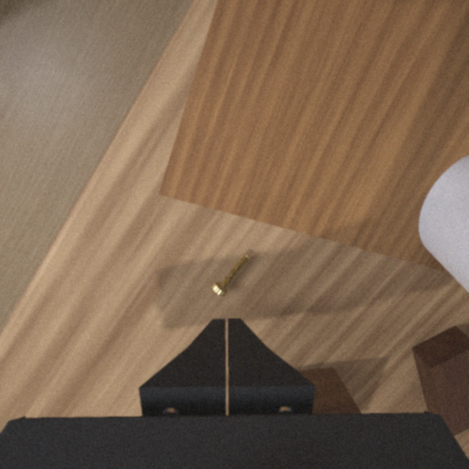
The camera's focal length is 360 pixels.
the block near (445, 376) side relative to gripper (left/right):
Right.
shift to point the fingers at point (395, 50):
2.6 inches right and 4.4 inches up.
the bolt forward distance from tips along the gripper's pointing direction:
0.4 inches.
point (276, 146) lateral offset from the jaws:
0.8 inches right.
